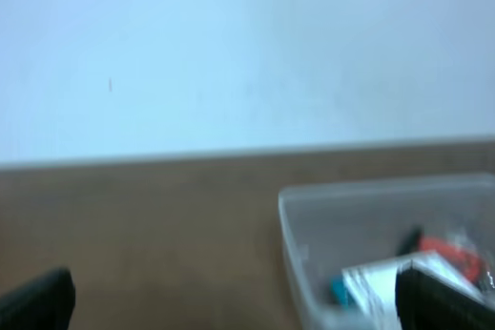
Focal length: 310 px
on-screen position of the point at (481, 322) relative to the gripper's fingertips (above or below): below
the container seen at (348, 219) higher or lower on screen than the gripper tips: higher
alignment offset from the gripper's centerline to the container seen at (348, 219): right 147 millimetres, down 179 millimetres
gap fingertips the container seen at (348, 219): 372 millimetres
